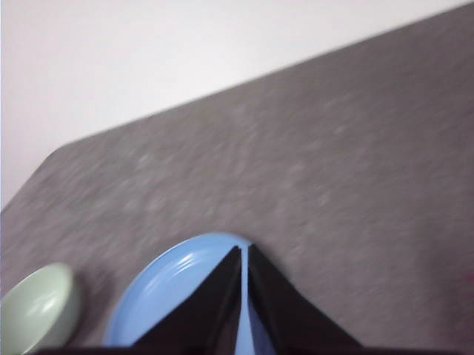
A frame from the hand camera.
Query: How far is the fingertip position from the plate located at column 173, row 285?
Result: About 311 millimetres
